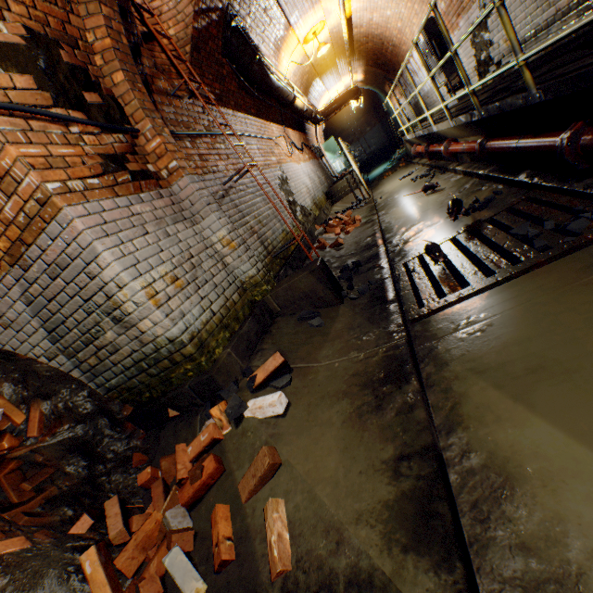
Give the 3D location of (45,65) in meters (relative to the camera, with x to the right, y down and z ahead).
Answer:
(-1.92, -1.77, 2.27)

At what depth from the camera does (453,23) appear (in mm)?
6102

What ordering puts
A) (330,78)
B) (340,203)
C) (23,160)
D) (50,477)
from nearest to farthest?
(23,160)
(50,477)
(340,203)
(330,78)

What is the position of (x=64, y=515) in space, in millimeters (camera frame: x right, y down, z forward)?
(-1631, 1540, 2084)

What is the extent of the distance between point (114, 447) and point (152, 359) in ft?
2.76

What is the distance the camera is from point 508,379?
62.6 inches

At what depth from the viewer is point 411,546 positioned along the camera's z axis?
3.67 feet

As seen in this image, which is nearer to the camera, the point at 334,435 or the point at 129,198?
the point at 334,435

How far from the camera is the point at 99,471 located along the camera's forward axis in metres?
2.41

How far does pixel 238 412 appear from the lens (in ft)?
6.75

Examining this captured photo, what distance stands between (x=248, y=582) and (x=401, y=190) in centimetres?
829

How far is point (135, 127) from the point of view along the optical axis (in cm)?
301

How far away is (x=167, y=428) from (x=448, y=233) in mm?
3757

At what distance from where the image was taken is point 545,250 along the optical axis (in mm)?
2271

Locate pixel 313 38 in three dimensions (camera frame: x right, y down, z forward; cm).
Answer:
(48, -723, 831)

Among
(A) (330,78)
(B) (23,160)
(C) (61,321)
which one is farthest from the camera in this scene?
(A) (330,78)

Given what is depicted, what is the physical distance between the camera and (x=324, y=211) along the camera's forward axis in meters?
9.12

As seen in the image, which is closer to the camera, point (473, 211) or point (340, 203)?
point (473, 211)

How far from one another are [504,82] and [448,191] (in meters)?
1.58

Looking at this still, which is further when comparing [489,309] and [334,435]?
[489,309]

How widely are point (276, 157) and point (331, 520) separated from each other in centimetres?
782

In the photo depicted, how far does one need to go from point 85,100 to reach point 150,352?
2.28 metres

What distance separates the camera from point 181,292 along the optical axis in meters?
2.62
